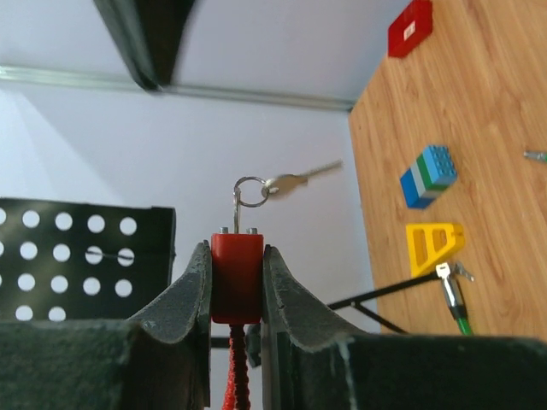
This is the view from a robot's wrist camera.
I'd like the distance from the camera to pixel (513, 264).
1: 0.817 metres
2: 0.479 metres
3: 1.395 metres

2: 0.479 metres

Taking 0.3 metres as the threshold, is pixel (244, 302) beyond it from the camera?
1: Yes
2: No

2: No

So how far is pixel (513, 264) from pixel (142, 302)?
1: 0.225 metres
2: 0.106 metres
3: 0.480 metres

3: 0.480 metres

I'm trying to tell which is farther from the camera, pixel (410, 175) or pixel (142, 302).
1: pixel (142, 302)
2: pixel (410, 175)

2: pixel (410, 175)

Of pixel (437, 58) and pixel (153, 26), which one is farther from the camera?
1: pixel (153, 26)
2: pixel (437, 58)

2: pixel (437, 58)

Between pixel (153, 26) and pixel (267, 108), how far is it?
1: 0.925 metres
2: 1.900 metres
3: 1.326 metres
4: 0.646 metres

1: 0.925 metres

How far off is pixel (267, 108) from whoever took this picture?
1: 1.022 metres
2: 0.527 metres
3: 0.271 metres

1: 1.022 metres

